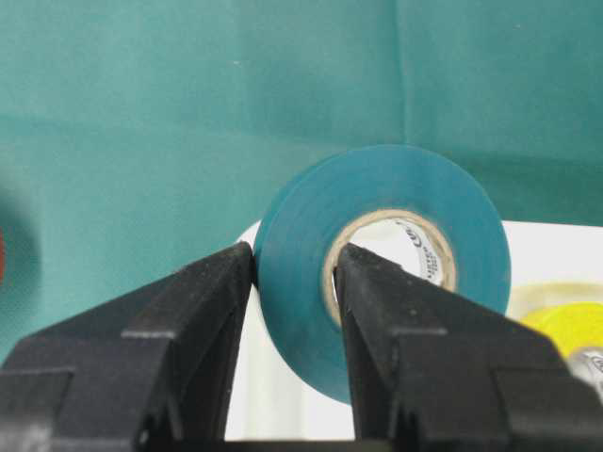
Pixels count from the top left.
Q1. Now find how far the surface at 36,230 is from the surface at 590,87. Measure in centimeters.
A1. Approx. 26.0 centimeters.

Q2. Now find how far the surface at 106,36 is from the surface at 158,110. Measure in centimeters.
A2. Approx. 3.6 centimeters.

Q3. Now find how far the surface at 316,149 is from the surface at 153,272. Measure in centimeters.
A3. Approx. 8.4 centimeters.

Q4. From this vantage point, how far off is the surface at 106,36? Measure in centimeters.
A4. Approx. 24.6 centimeters.

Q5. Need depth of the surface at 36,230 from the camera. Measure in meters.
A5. Approx. 0.227 meters.

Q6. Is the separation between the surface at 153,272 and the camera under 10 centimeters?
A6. Nope.

